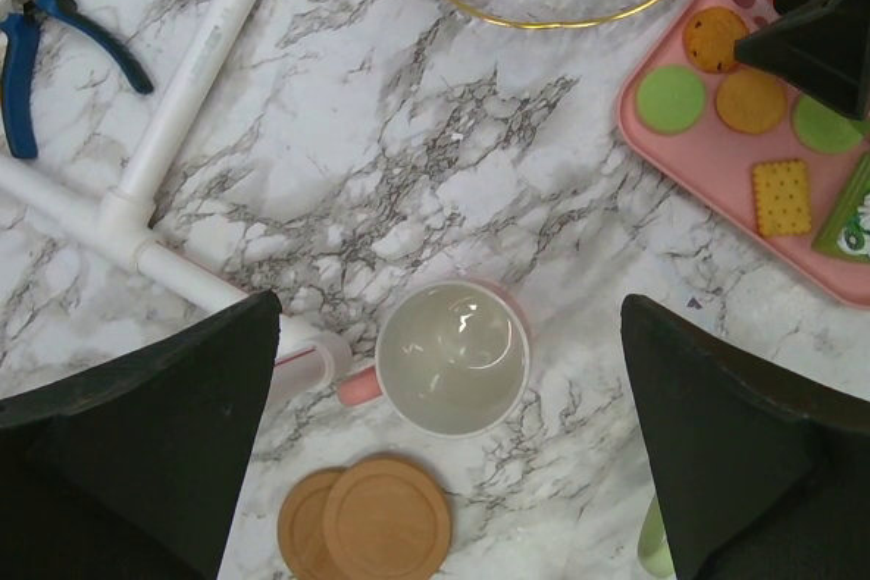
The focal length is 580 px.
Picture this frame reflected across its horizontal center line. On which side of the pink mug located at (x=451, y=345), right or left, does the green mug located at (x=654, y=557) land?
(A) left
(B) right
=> (B)
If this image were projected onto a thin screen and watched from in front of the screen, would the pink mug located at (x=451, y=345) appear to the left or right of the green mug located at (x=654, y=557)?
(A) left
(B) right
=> (A)
